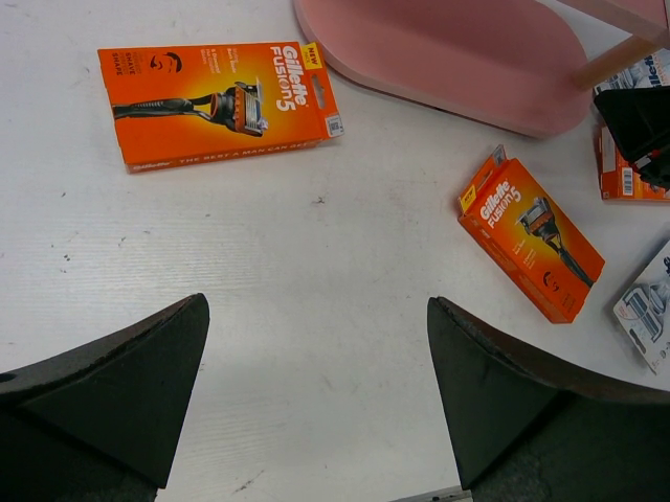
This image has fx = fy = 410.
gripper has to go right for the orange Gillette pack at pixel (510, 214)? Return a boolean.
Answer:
true
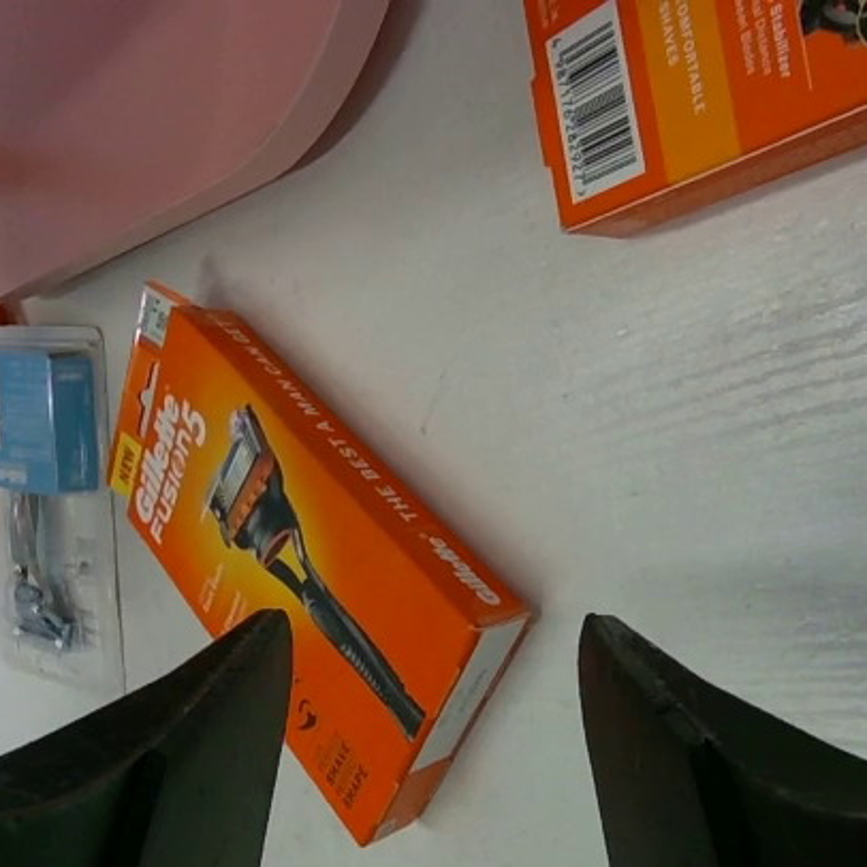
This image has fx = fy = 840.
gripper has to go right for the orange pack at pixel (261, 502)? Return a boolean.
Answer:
false
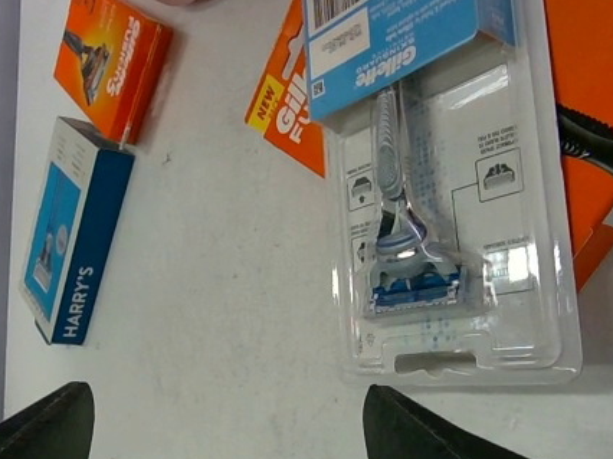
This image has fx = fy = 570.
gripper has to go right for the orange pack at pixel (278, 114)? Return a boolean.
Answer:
true
